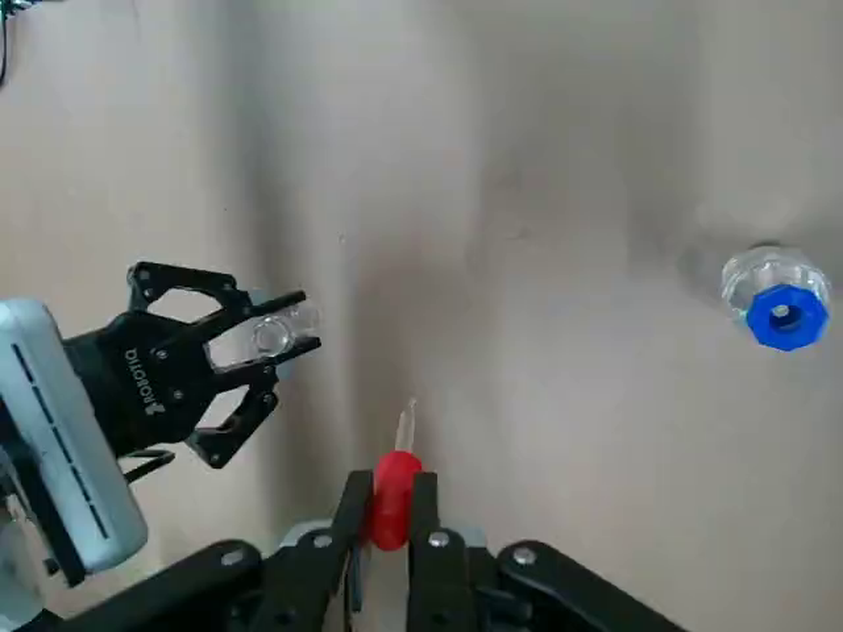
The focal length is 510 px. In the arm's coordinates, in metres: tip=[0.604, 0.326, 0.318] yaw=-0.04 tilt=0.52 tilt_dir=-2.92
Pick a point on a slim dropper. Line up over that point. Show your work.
Slim dropper: at (391, 507)
Where the gripper would land: (597, 302)
Offset right in the picture ≈ 0.006 m (as if seen from straight overhead; perspective puts the point's pixel left of the landing spot)
Offset up in the picture ≈ 0.005 m (as if seen from straight overhead; perspective puts the point's pixel below the landing spot)
Picture right, in the arm's axes = (cos(yaw), sin(yaw)) = (cos(-0.04), sin(-0.04)) = (0.999, -0.040)
Picture up, in the arm's axes = (-sin(yaw), cos(yaw)) = (0.040, 0.999)
Move = offset right × picture right + offset up × picture up = 0.006 × (0.999, -0.040) + 0.005 × (0.040, 0.999) = (0.006, 0.005) m
Target = tip + move = (0.604, 0.326) + (0.006, 0.005) = (0.610, 0.331) m
Length of the move = √(0.006² + 0.005²) = 0.008 m
Lined up before the move (within 0.02 m)? 0.008 < 0.02, so yes
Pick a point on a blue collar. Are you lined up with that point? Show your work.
Blue collar: at (790, 316)
Where the gripper would land: (597, 302)
Offset right in the picture ≈ 0.120 m
Offset up in the picture ≈ 0.021 m (as if seen from straight overhead; perspective puts the point's pixel below the landing spot)
Picture right, in the arm's axes = (cos(yaw), sin(yaw)) = (cos(-0.04), sin(-0.04)) = (0.999, -0.040)
Picture up, in the arm's axes = (-sin(yaw), cos(yaw)) = (0.040, 0.999)
Move = offset right × picture right + offset up × picture up = 0.120 × (0.999, -0.040) + 0.021 × (0.040, 0.999) = (0.121, 0.016) m
Target = tip + move = (0.604, 0.326) + (0.121, 0.016) = (0.725, 0.342) m
Length of the move = √(0.121² + 0.016²) = 0.122 m
Lined up (within 0.02 m)? 0.122 ≥ 0.02, so no
